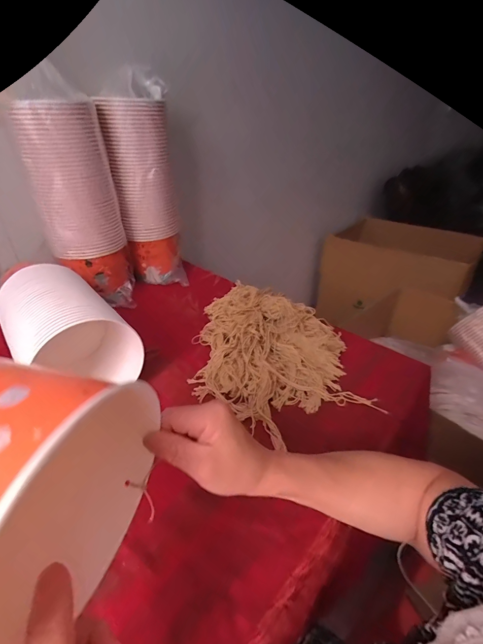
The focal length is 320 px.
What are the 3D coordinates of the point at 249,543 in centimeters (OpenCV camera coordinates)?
(0.9, 24.3, 35.0)

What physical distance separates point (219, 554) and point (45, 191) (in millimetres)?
694

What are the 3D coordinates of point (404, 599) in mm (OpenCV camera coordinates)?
(298, 506, 579)

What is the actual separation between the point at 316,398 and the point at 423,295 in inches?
27.66

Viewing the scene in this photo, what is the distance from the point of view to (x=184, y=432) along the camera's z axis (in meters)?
0.276

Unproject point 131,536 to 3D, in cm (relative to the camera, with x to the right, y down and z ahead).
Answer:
(-12.2, 23.8, 35.4)

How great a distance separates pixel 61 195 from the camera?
642 mm

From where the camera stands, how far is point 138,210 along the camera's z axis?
78.1 cm

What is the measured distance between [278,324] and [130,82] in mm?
662

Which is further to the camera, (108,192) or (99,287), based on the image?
(99,287)

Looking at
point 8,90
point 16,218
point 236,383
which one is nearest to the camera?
point 236,383

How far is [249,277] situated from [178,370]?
1.265m

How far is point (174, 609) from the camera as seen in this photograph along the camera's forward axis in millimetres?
301

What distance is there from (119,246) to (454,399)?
907 millimetres

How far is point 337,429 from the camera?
0.498 m

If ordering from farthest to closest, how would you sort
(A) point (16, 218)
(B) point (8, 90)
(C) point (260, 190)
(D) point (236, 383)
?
(C) point (260, 190) > (A) point (16, 218) > (B) point (8, 90) > (D) point (236, 383)

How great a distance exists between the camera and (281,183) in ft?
4.091

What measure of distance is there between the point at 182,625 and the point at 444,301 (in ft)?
3.449

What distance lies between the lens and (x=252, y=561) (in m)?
0.335

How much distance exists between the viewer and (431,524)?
0.296m

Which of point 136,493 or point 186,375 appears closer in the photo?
point 136,493

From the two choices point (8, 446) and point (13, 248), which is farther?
point (13, 248)

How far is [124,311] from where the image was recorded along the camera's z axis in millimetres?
772
